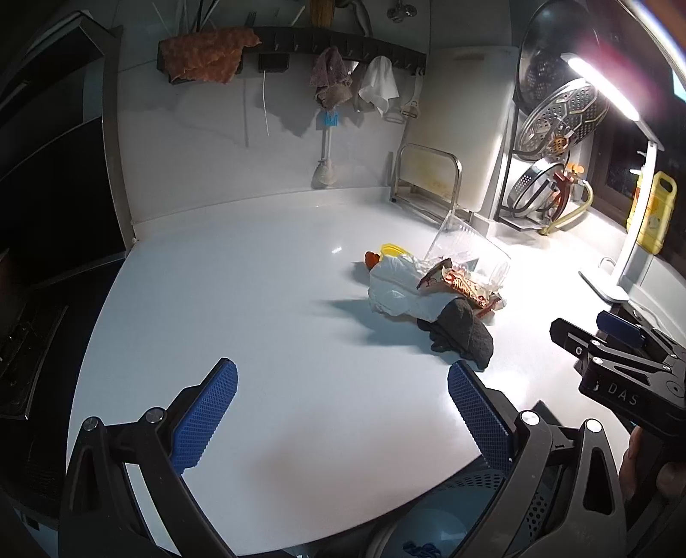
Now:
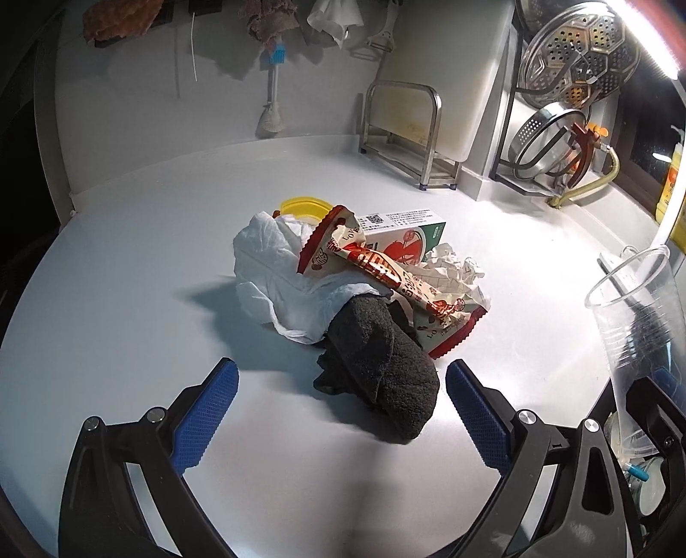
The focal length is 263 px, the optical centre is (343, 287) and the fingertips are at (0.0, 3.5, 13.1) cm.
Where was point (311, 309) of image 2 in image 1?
[427, 307]
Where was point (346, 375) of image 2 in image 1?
[450, 338]
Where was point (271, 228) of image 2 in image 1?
[396, 260]
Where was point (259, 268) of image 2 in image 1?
[389, 285]
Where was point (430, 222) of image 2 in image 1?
[470, 259]
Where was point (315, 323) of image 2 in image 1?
[429, 313]
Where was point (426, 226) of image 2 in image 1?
[469, 261]
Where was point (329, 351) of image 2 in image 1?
[437, 329]
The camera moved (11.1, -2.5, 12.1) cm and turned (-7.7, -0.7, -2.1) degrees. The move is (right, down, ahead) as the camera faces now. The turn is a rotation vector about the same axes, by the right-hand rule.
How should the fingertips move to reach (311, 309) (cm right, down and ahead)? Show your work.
Same point in image 1: (427, 307)
Lens distortion: small
Without the rotation = (427, 307) rotated by (7.7, 0.7, 2.1) degrees = (430, 275)
Parallax in x = 430 - 311 = 119 px
Pixels from centre = 430 - 343 = 87 px
Depth = (focal length * move right - pixels from centre * move ahead) / parallax = (263 * 11.1 - 87 * 12.1) / 119 = (2919.3 - 1052.7) / 119 = 1866.6 / 119 = 15.7 cm
Right of the camera = (x - centre x) * depth / focal length = (311 - 343) * 15.7 / 263 = -1.9 cm
Down from the camera = (y - centre y) * depth / focal length = (309 - 287) * 15.7 / 263 = 1.3 cm
From the fingertips = (right, down, depth) - fingertips = (-1.9, 1.3, 15.7) - (0.0, 3.5, 13.1) = (-1.9, -2.2, 2.6) cm
Between the fingers? no
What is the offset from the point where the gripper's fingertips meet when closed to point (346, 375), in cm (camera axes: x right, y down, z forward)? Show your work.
Same point in image 1: (450, 338)
Lens distortion: too large to triangulate
Depth ~ 14.1 cm
Right of the camera ~ 0.2 cm
Down from the camera ~ 4.9 cm
From the fingertips = (right, down, depth) - fingertips = (0.2, 4.9, 14.1) - (0.0, 3.5, 13.1) = (0.2, 1.4, 1.0) cm
Between the fingers? maybe
